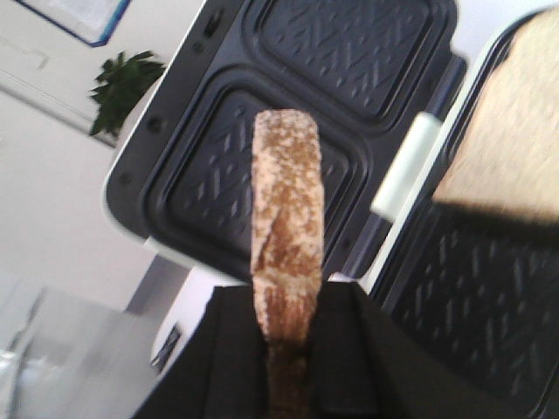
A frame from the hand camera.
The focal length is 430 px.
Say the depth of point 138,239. around 10.3 inches
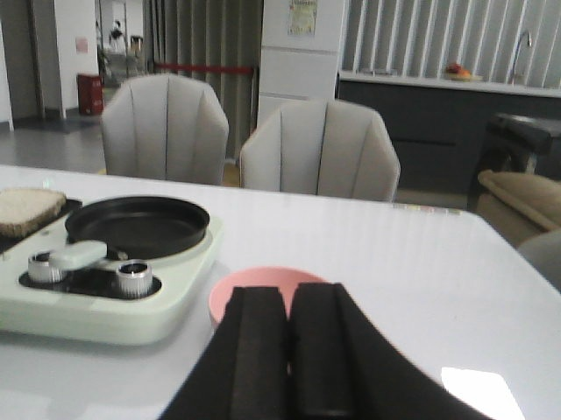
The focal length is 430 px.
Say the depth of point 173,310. around 15.4 inches
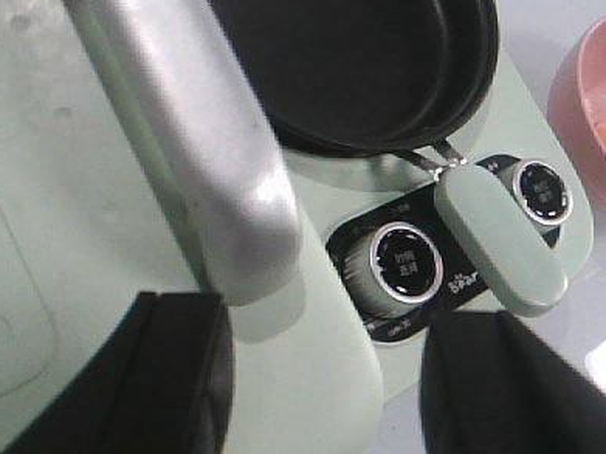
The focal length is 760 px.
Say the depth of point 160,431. around 3.3 inches
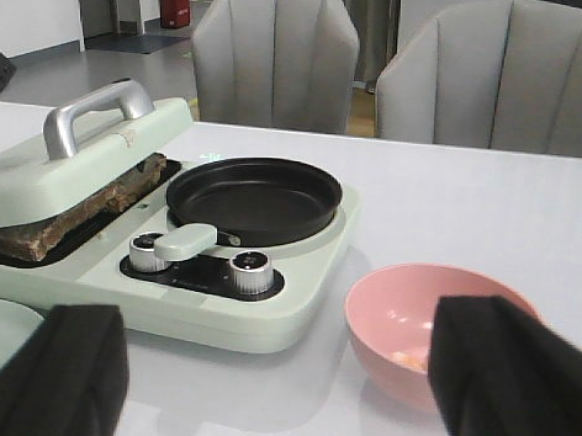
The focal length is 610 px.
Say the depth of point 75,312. around 3.9 inches
